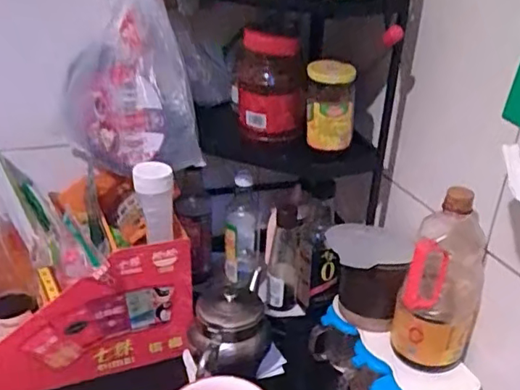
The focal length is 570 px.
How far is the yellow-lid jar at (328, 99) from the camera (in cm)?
92.5
